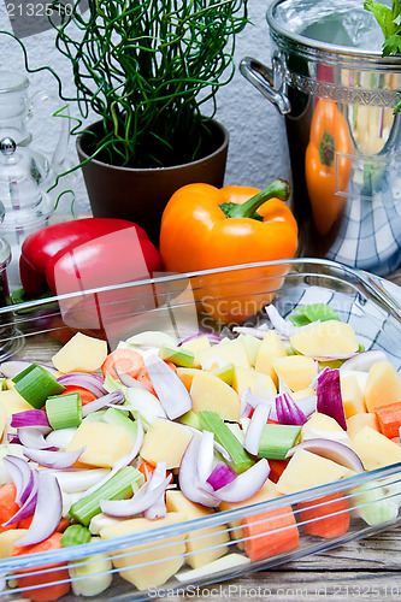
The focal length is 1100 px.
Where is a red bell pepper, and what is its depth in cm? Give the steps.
Pixel: (86, 255)
Edge pixels: (19, 265), (154, 247)
Apparent size = √((154 − 19)² + (265 − 247)²) = 136 px
Actual size ≈ 9.5 cm
Depth = focal length × actual size ÷ apparent size = 1100 × 9.5 ÷ 136 = 76.8 cm
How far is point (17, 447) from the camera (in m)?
0.611
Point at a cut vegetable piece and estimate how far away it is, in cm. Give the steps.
Pixel: (148, 552)
Edge pixels: (100, 536), (183, 556)
Apparent size = √((183 − 100)² + (556 − 536)²) = 85 px
Actual size ≈ 4.2 cm
Depth = focal length × actual size ÷ apparent size = 1100 × 4.2 ÷ 85 = 54.4 cm
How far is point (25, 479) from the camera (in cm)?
57.6
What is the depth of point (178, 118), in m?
0.822
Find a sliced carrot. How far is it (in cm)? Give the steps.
Pixel: (270, 533)
Edge pixels: (245, 548), (294, 520)
Apparent size = √((294 − 245)² + (548 − 520)²) = 56 px
Actual size ≈ 2.9 cm
Depth = focal length × actual size ÷ apparent size = 1100 × 2.9 ÷ 56 = 57.0 cm
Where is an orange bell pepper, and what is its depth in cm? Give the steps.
Pixel: (229, 243)
Edge pixels: (187, 186), (270, 299)
Apparent size = √((270 − 187)² + (299 − 186)²) = 140 px
Actual size ≈ 9.9 cm
Depth = focal length × actual size ÷ apparent size = 1100 × 9.9 ÷ 140 = 77.8 cm
